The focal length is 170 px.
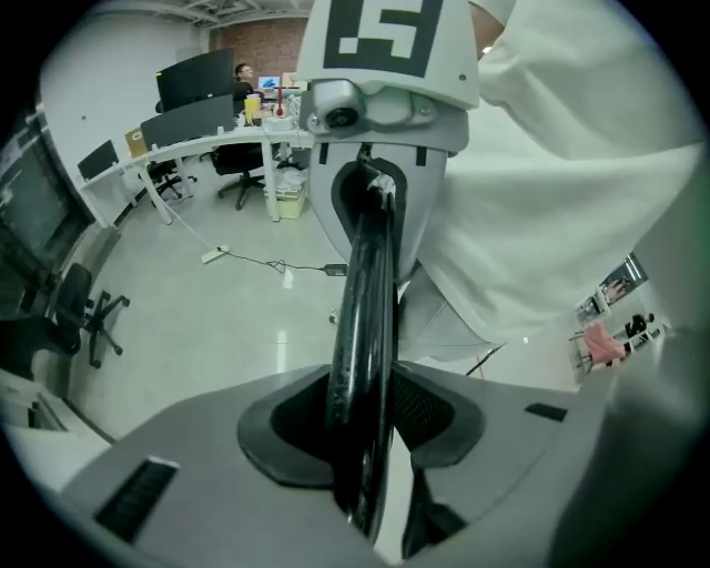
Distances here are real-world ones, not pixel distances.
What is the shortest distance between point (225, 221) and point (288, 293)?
1001 millimetres

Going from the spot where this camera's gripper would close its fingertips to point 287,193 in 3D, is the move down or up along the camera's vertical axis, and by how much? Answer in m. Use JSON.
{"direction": "up", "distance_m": 0.760}

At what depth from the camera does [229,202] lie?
1.388m

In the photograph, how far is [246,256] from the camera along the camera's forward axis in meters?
1.134

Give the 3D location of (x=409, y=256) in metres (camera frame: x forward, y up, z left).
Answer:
(0.129, 0.019, -0.042)

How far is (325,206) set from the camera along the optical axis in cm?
12.1

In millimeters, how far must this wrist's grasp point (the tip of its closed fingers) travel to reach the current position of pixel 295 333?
955

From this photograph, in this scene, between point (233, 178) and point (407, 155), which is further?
point (233, 178)

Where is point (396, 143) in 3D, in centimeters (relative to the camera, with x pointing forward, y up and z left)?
(8.8, 8.8, -2.5)

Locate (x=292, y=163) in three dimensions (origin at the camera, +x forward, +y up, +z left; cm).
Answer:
(132.9, 110.2, 60.9)

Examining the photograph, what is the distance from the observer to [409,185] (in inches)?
3.87

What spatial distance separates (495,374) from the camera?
41.78 inches

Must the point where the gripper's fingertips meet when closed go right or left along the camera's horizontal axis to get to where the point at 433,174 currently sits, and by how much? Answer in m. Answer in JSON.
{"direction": "right", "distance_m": 0.040}

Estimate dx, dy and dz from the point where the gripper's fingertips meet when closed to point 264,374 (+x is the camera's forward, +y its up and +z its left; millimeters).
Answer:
(676, -462, 518)

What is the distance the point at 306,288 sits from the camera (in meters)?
1.111

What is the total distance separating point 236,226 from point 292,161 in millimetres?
810

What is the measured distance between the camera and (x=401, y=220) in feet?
0.370

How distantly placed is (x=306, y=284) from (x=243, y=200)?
1.165 meters

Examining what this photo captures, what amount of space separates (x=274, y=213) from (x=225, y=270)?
616mm

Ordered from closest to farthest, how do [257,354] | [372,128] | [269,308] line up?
[372,128]
[257,354]
[269,308]

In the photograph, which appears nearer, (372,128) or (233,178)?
(372,128)

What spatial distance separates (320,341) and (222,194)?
72.21 inches

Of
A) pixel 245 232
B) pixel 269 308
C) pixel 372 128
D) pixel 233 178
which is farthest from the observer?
pixel 233 178

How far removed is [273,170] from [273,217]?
430 millimetres

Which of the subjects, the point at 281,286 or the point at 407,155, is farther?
the point at 281,286

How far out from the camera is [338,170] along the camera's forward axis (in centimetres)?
10.6

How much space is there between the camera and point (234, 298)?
95.6 cm
